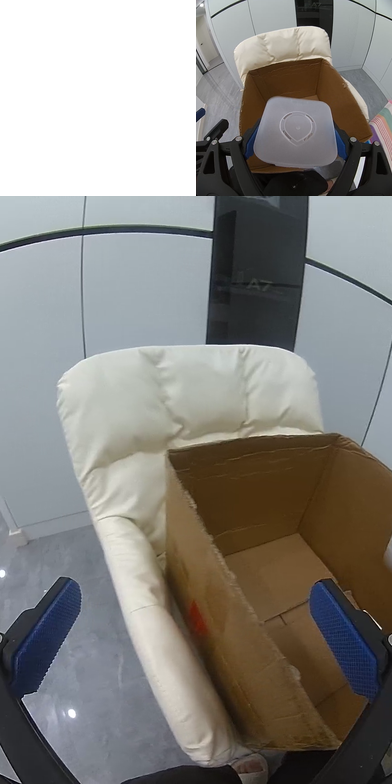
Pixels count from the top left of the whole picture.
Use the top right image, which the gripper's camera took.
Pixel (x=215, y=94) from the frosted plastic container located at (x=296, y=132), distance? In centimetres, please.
176.4 centimeters
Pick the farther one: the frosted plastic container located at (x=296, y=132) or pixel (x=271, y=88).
pixel (x=271, y=88)
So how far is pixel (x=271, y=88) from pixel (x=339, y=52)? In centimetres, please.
100.3 centimeters
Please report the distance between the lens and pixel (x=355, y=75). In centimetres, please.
113.1 centimeters
